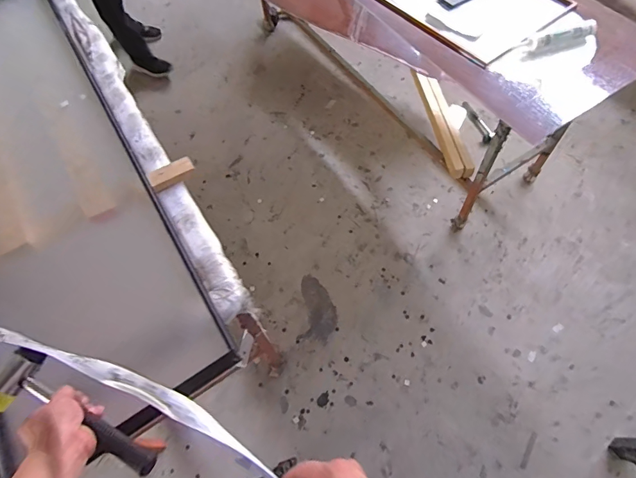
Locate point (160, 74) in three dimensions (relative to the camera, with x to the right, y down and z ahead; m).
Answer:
(-0.947, -1.002, 2.448)

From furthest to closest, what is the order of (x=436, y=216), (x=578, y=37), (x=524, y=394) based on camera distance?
(x=436, y=216) → (x=524, y=394) → (x=578, y=37)

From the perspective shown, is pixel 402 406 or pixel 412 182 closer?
pixel 402 406

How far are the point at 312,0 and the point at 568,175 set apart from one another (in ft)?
5.50

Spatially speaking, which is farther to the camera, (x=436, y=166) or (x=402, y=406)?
(x=436, y=166)

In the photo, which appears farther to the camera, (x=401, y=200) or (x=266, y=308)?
(x=401, y=200)

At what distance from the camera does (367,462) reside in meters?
1.42

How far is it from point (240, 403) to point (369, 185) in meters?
1.10

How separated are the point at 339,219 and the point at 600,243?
1.21m

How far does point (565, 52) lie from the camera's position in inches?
46.03

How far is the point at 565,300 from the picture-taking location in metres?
1.65

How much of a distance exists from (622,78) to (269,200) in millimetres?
1466

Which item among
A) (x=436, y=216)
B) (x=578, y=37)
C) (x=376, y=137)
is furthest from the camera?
(x=376, y=137)

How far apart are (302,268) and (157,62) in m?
1.67

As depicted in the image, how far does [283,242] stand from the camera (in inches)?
73.59

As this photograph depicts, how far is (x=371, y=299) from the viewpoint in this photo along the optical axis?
1687mm

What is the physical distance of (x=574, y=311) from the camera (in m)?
1.63

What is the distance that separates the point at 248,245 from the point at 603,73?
1482 mm

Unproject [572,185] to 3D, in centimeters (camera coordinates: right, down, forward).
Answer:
(129.5, -27.3, 192.4)

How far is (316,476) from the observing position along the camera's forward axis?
408mm

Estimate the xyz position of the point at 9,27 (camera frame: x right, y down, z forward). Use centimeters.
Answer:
(-97.6, -67.7, 130.8)

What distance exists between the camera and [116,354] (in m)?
0.92

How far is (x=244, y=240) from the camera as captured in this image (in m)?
1.86
